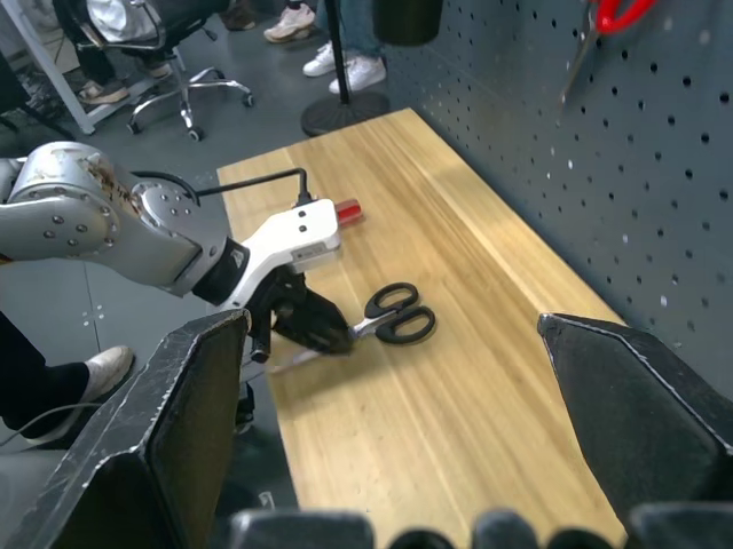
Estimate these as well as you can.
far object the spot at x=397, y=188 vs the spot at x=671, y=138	the spot at x=397, y=188
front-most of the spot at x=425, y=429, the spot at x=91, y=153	the spot at x=91, y=153
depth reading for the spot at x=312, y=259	33.2 cm
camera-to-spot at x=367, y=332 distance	38.9 cm
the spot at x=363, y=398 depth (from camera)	34.5 cm
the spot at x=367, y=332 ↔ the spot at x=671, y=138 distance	25.8 cm
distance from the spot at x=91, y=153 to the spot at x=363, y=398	24.8 cm
